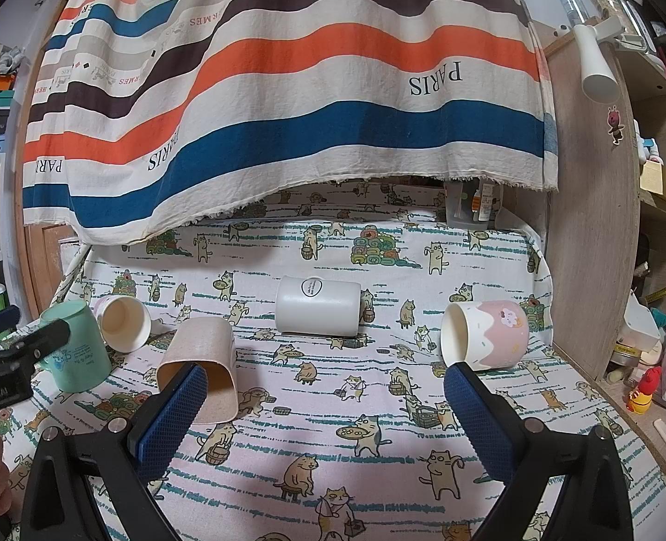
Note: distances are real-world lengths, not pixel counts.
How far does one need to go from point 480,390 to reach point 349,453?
151 mm

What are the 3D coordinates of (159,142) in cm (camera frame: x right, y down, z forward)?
(-31.3, -23.7, 41.0)

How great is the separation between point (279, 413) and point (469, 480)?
0.175 meters

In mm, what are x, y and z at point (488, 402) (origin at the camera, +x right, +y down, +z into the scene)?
(51, 42, 74)

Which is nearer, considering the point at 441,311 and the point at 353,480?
the point at 353,480

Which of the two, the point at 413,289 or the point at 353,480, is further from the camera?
the point at 413,289

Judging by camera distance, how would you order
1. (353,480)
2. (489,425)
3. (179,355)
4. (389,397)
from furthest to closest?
1. (389,397)
2. (179,355)
3. (353,480)
4. (489,425)

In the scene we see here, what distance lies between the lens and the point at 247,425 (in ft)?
0.700

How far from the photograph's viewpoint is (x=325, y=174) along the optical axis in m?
0.370

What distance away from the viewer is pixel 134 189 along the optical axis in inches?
16.23

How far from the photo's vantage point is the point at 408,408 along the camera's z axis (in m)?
0.240

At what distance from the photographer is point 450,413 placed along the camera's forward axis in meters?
0.232

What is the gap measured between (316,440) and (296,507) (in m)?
0.068

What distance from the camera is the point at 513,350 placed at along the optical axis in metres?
0.263

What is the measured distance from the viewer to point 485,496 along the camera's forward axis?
13.3 cm

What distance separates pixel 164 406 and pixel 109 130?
25.64 inches

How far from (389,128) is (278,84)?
0.579 ft

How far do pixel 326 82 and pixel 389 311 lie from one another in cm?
35.2

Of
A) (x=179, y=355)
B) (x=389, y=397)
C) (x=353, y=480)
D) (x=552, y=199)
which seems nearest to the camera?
(x=353, y=480)

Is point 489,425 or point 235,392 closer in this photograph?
point 489,425

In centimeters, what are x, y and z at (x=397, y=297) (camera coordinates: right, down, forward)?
(10.0, 4.2, 43.1)

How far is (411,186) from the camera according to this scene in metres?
0.559

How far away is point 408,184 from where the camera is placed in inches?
22.08
